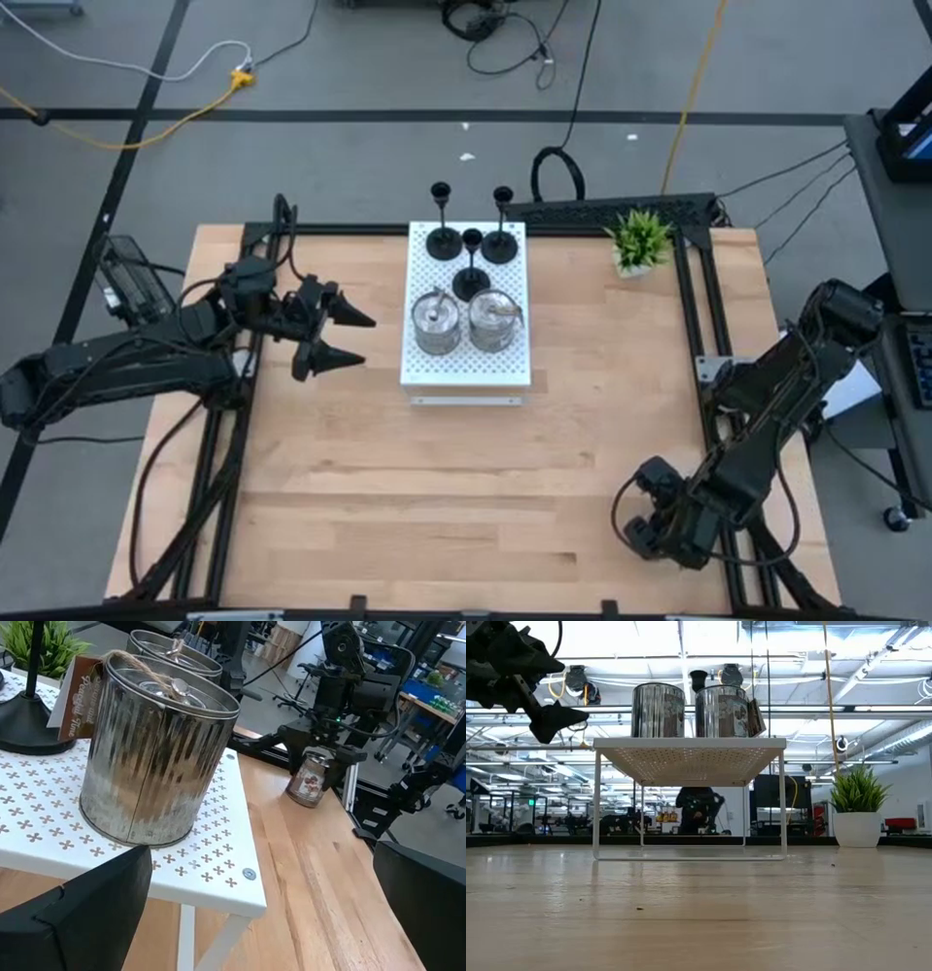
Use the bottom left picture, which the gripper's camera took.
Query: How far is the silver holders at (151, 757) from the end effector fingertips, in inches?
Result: 3.1 in
